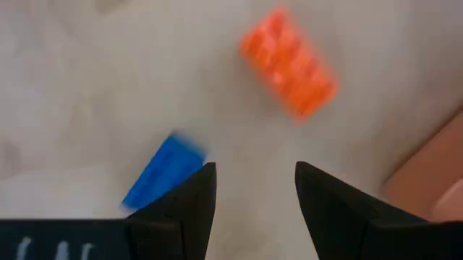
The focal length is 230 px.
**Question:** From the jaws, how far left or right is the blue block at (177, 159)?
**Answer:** That's 4.8 cm left.

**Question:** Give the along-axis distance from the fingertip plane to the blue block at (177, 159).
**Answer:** 4.6 cm.

